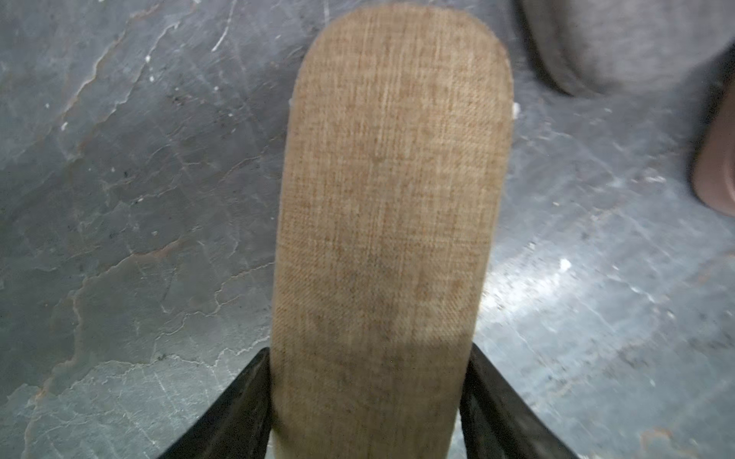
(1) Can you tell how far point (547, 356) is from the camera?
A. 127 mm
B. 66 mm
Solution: A.
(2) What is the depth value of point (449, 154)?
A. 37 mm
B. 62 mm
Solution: B.
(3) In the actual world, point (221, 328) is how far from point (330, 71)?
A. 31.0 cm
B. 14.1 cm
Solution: B.
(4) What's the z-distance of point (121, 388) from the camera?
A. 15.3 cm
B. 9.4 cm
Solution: A.
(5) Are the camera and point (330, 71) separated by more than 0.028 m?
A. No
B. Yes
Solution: B.
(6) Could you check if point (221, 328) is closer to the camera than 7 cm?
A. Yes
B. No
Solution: B.
